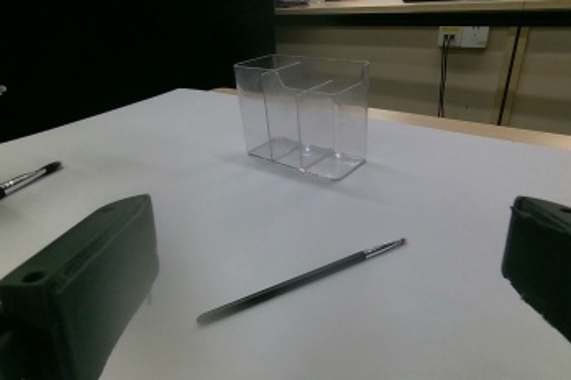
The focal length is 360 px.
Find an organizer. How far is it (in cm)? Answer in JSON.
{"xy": [302, 92], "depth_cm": 31.5}
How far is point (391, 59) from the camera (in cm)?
152.0
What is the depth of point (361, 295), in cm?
21.5
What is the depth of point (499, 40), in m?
1.28
